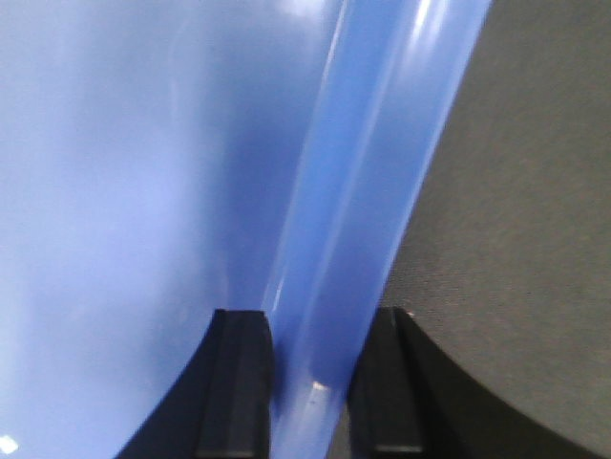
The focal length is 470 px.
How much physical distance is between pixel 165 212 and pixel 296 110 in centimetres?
5.0

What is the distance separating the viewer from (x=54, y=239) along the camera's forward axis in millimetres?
142

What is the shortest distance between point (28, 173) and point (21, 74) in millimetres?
28

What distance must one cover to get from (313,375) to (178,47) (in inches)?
3.61

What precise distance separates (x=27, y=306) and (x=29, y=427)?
0.045 meters

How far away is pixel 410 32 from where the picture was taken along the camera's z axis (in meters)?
0.117

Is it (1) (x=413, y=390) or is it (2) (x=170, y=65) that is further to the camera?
(2) (x=170, y=65)

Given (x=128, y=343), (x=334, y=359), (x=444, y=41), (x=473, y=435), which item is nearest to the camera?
(x=473, y=435)

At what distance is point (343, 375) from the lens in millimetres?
96

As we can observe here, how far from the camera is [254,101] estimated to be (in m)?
0.134

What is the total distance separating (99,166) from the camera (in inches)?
5.41

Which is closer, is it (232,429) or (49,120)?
(232,429)

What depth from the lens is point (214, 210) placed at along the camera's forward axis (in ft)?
0.470

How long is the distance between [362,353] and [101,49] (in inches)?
4.06

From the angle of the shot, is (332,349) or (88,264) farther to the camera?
(88,264)

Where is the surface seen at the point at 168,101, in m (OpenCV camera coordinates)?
(-0.038, -0.031, 0.133)

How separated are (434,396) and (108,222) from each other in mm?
107

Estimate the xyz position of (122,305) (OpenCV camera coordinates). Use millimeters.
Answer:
(-58, 29, 151)

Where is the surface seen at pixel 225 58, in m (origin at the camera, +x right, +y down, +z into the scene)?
(-0.022, -0.043, 0.130)

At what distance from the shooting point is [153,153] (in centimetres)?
13.7

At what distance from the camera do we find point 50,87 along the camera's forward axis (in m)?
0.130

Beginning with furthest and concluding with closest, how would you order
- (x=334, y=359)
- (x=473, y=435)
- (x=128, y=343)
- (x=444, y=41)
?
(x=128, y=343) → (x=444, y=41) → (x=334, y=359) → (x=473, y=435)

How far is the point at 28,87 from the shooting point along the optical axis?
5.07 inches
